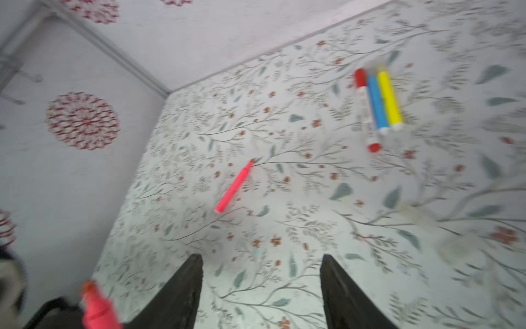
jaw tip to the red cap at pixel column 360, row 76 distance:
326 mm
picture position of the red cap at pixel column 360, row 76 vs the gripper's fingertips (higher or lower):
higher
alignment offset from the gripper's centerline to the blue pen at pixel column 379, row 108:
177 mm right, 29 mm up
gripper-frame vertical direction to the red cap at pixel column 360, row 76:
up
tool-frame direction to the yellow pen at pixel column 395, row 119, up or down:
up
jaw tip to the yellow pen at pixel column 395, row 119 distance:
265 mm
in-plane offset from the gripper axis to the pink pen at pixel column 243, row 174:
30 mm left, 99 mm down
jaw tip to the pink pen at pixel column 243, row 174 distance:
271 mm
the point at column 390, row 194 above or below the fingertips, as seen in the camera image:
above
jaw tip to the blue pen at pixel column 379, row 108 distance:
275 mm
